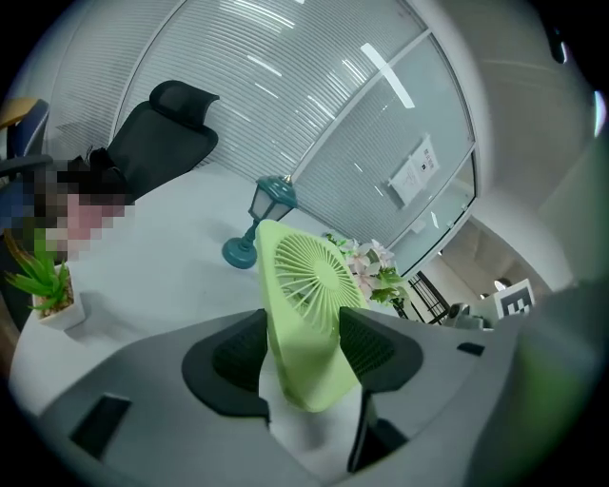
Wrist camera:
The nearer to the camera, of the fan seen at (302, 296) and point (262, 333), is point (262, 333).
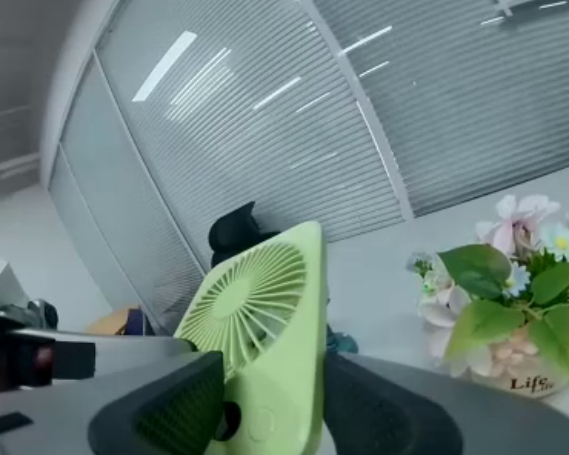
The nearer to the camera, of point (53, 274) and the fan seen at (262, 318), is the fan seen at (262, 318).
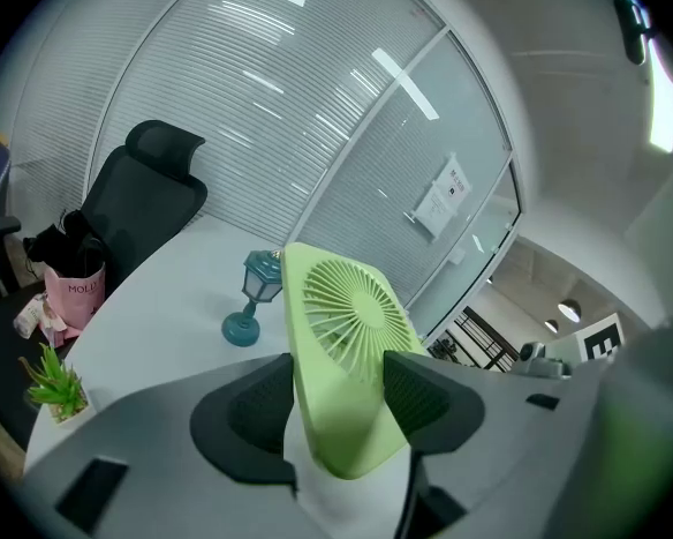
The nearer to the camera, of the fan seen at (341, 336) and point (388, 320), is the fan seen at (341, 336).
